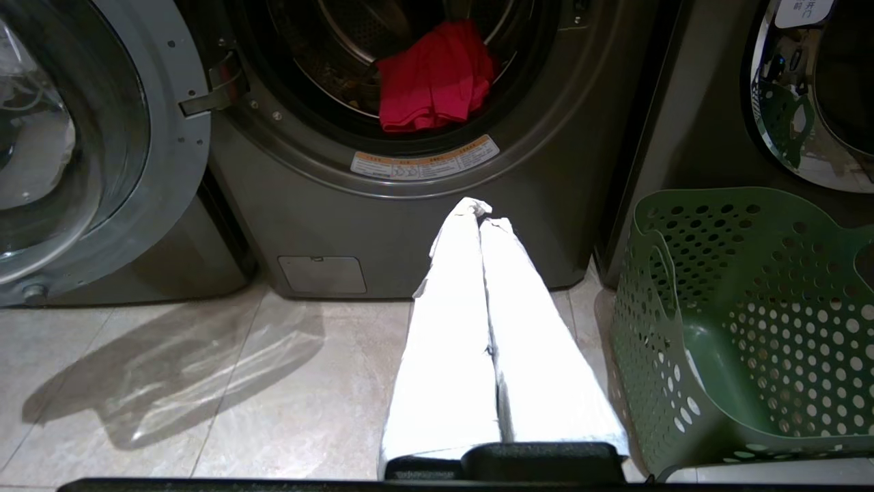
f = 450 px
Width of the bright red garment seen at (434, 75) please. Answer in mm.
206 millimeters

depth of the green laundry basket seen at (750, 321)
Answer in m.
0.766 meters

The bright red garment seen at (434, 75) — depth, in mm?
742 millimeters

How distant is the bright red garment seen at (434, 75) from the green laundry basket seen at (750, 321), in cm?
69.0 centimeters

